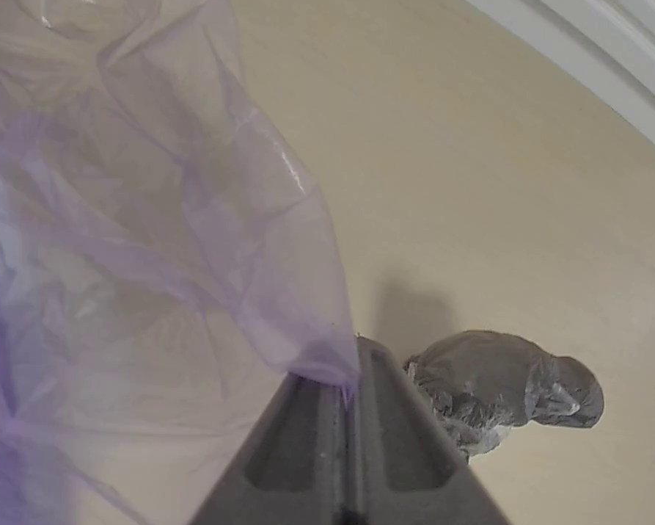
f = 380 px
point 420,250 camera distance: 14.8 in
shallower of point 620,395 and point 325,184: point 325,184
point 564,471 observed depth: 15.0 in
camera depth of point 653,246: 19.5 in
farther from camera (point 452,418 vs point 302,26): point 302,26
